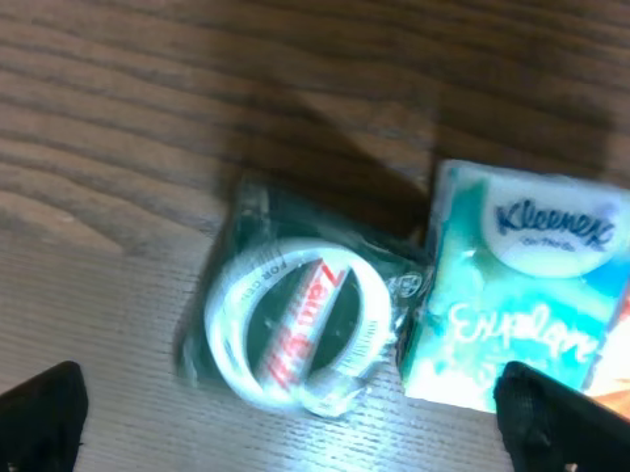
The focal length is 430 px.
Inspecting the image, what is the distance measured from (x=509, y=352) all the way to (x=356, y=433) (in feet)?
0.248

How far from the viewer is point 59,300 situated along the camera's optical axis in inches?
6.57

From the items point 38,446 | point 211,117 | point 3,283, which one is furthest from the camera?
point 3,283

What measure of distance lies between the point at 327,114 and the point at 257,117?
0.024m

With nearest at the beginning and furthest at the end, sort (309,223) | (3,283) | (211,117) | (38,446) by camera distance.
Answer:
(38,446), (309,223), (211,117), (3,283)

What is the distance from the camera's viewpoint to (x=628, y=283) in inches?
4.87

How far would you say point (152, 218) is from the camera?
15.5 centimetres

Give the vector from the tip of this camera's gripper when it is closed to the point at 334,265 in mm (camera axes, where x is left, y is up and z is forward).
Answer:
(-12, 26, 26)

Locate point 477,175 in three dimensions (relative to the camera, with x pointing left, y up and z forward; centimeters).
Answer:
(-4.4, 1.7, 12.1)

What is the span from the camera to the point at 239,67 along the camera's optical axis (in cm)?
14.1

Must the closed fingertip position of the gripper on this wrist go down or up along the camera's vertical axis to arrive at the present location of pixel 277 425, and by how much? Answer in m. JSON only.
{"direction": "down", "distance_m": 0.044}

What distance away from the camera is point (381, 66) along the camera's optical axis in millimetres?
138

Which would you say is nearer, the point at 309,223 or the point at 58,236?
the point at 309,223

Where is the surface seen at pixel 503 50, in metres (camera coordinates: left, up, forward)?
(-0.058, 0.057, 0.135)

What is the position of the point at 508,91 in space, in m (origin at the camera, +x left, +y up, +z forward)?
(-0.061, 0.046, 0.138)

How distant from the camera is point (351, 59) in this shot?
0.138 metres

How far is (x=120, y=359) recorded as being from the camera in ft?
0.563

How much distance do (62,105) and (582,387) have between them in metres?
0.194

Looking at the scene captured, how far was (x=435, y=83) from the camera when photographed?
138 millimetres

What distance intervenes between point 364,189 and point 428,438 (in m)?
0.102

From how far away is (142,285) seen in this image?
16.2cm

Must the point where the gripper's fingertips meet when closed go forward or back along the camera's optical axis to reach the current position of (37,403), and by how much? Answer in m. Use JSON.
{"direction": "back", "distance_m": 0.017}

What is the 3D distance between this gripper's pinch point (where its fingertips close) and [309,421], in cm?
8.8

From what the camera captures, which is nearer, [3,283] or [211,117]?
[211,117]

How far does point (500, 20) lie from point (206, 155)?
103 millimetres

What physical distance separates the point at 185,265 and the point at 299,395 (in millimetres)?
65
